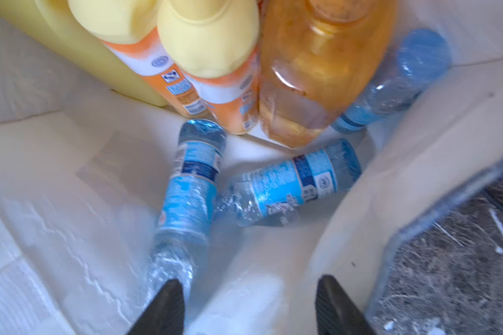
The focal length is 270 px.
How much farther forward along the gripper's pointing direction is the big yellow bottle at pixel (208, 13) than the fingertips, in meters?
0.062m

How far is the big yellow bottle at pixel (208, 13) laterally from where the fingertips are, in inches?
Left by 0.7in

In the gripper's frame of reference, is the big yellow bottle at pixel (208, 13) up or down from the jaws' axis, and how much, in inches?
Up by 3.1in

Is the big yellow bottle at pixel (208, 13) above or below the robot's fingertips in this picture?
Above

